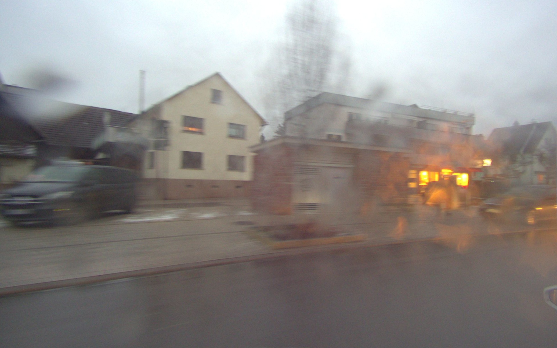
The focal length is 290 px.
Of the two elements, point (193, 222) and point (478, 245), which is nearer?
point (193, 222)

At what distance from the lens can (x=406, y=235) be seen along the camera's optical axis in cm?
801

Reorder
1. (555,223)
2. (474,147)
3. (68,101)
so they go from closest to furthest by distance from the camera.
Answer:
(555,223) → (474,147) → (68,101)

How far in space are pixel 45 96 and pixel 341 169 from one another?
1411 inches

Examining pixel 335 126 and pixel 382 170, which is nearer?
pixel 382 170

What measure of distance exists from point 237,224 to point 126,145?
21667 millimetres

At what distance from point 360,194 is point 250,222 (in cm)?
632

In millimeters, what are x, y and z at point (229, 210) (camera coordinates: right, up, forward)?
(-2081, -1351, 11601)

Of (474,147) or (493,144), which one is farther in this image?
(474,147)

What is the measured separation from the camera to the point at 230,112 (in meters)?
24.5

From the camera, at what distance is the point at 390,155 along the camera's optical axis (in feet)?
44.0

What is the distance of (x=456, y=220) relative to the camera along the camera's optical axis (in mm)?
10643

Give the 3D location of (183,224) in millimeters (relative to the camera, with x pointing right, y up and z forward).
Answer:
(-2811, -1351, 8281)

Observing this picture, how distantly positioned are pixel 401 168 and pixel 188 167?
1564cm

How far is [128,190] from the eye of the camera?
11946 millimetres

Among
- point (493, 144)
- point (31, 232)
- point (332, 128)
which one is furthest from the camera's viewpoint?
point (332, 128)

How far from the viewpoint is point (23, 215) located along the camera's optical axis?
772 cm

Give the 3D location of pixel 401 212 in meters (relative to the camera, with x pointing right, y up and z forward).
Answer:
(5.50, -1.57, 12.98)

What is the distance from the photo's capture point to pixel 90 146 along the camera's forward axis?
31648 mm

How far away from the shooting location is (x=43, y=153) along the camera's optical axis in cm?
2899

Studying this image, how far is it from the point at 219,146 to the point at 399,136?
71.4 feet

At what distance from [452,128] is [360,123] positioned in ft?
54.5

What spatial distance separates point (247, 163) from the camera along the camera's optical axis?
25.5 metres
